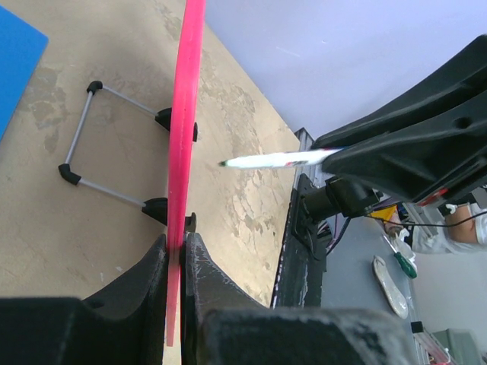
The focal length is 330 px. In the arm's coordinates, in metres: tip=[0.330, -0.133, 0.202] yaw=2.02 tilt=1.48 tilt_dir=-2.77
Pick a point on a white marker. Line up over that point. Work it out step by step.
White marker: pixel (307, 157)
Going straight down, the gripper lands at: (36, 319)
Offset right in the picture ≈ 0.075 m
Offset up in the picture ≈ 0.070 m
Picture right, in the arm's axes = (cos(yaw), sin(yaw)) = (cos(2.02), sin(2.02)) = (-0.434, 0.901)
Picture up, in the arm's axes = (-sin(yaw), cos(yaw)) = (-0.901, -0.434)
Move = offset right × picture right + offset up × picture up = 0.075 × (-0.434, 0.901) + 0.070 × (-0.901, -0.434) = (-0.096, 0.037) m
Goal = tip + move = (0.330, -0.133) + (-0.096, 0.037) = (0.234, -0.096) m
Length of the move = √((-0.096)² + 0.037²) = 0.103 m
Lined up before moving (within 0.02 m)? 0.103 ≥ 0.02, so no
